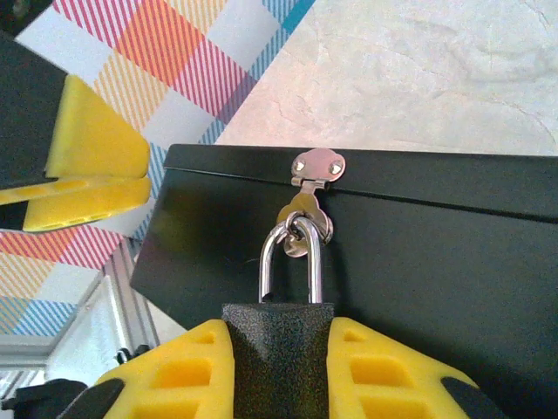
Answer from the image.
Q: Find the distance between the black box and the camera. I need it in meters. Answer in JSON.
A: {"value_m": 0.082}
